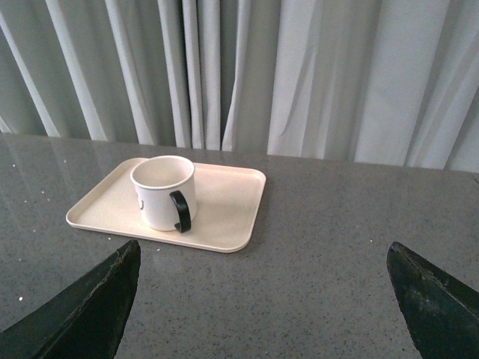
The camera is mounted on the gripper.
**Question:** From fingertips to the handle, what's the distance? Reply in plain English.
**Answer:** The handle lies roughly 13 inches from the fingertips.

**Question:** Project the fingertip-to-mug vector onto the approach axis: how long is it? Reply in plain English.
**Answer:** The gripper's remaining advance to be level with the mug is 14 inches.

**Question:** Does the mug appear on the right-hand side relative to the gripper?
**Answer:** nope

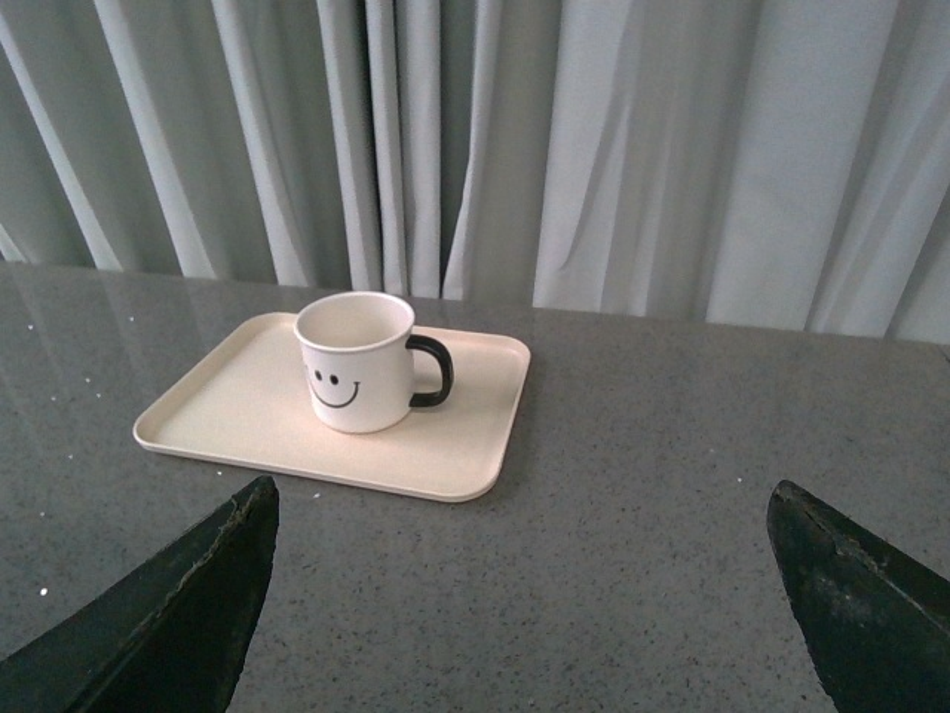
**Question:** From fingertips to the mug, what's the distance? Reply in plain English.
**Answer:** The mug lies roughly 17 inches from the fingertips.

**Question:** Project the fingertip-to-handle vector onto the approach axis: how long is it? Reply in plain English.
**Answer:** The gripper's remaining advance to be level with the handle is 13 inches.

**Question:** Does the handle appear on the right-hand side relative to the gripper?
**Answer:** nope

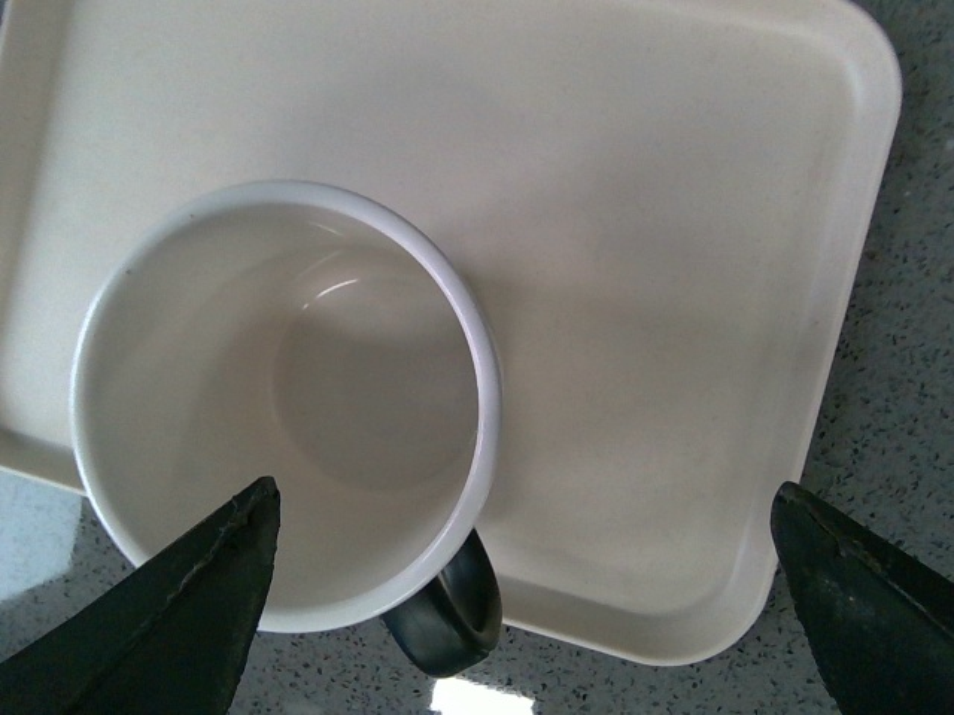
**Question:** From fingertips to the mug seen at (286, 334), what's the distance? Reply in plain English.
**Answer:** The mug lies roughly 5 inches from the fingertips.

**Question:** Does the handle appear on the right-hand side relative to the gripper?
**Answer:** nope

